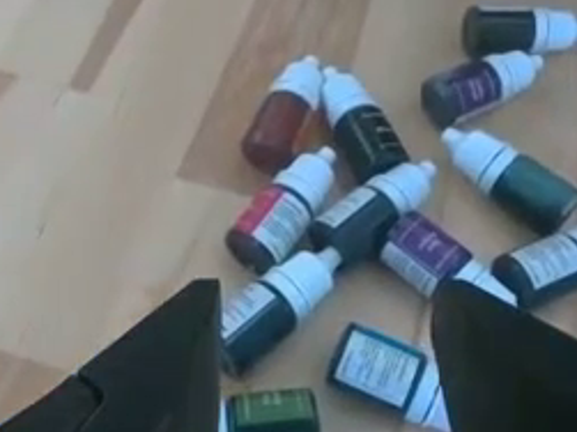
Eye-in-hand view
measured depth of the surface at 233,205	25 centimeters.
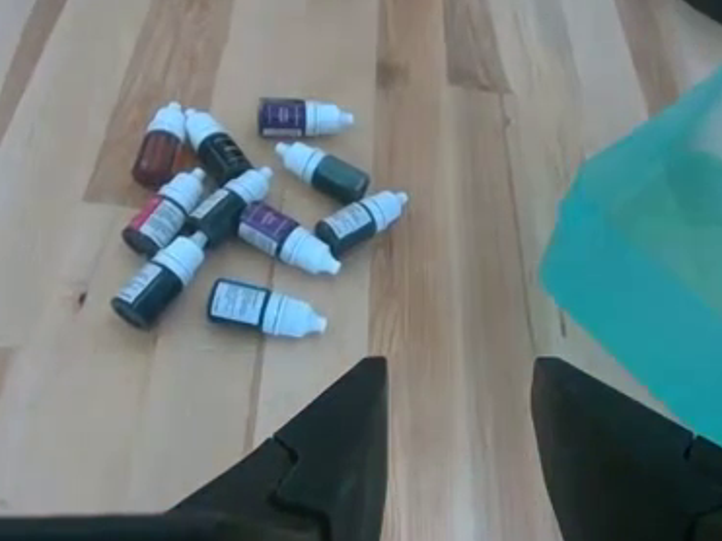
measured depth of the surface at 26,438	24 centimeters.
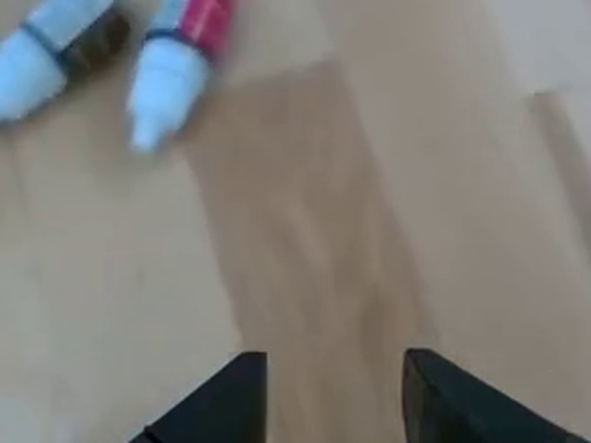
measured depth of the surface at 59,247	16 centimeters.
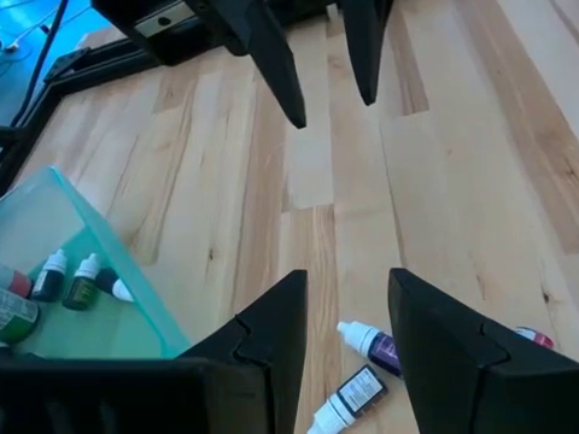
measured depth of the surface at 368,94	14 centimeters.
